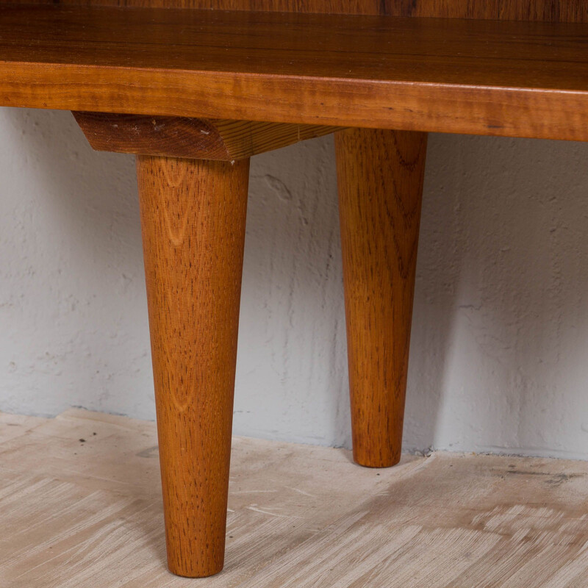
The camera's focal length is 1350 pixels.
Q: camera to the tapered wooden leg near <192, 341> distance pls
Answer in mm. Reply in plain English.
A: Along the camera's viewing axis, the tapered wooden leg near <192, 341> is 586 mm out.
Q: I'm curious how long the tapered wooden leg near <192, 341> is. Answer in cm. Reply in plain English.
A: In real life, the tapered wooden leg near <192, 341> is about 18.0 cm long.
